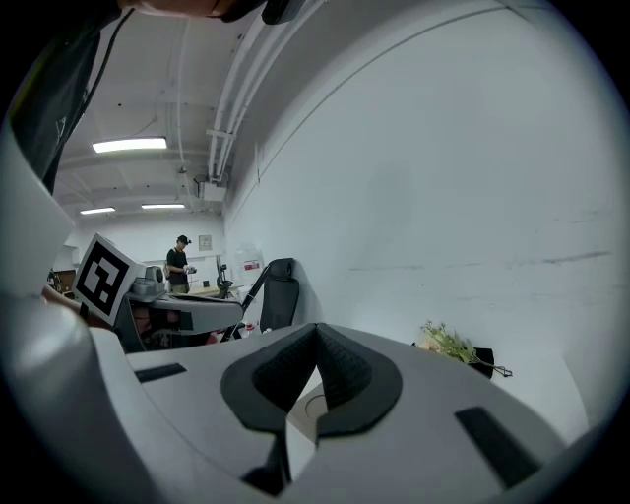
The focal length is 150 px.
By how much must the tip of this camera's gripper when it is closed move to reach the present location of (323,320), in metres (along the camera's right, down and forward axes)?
(0.054, 0.398, 0.801)

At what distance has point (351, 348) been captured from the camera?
6.9 cm

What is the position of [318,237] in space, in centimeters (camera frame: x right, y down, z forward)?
(1.4, -8.1, 90.4)

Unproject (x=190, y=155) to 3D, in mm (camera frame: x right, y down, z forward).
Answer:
(-2734, -2090, 2309)

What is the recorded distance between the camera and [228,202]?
3672 millimetres

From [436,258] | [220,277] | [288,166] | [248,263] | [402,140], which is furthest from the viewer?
[220,277]

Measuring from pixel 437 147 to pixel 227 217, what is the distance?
15.065 feet

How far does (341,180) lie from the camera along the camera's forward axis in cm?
73.3

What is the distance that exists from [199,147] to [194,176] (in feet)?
2.738

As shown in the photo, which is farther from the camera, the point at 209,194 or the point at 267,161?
the point at 209,194

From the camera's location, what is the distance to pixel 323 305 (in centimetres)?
90.4

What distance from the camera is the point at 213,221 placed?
189.36 inches

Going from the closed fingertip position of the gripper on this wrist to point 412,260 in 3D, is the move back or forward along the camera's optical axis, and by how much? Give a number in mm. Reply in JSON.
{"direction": "forward", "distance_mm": 385}

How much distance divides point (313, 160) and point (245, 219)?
1790mm

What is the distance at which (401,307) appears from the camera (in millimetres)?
526

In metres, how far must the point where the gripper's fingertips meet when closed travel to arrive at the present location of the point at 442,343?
0.513

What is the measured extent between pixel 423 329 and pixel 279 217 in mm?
1287

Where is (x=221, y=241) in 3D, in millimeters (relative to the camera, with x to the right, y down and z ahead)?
(-3509, -345, 4985)

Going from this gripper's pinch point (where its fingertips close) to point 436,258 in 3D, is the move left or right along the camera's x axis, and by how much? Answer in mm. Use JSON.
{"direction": "right", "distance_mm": 418}

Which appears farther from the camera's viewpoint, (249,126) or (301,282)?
(249,126)

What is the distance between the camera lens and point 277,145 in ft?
4.275

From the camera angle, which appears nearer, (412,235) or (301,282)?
(412,235)

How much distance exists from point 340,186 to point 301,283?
0.712 meters

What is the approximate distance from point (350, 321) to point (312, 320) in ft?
1.185

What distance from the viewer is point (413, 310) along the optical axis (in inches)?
19.12

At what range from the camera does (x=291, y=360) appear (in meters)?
0.073

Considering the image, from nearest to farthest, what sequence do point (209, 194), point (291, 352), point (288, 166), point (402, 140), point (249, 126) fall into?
1. point (291, 352)
2. point (402, 140)
3. point (288, 166)
4. point (249, 126)
5. point (209, 194)
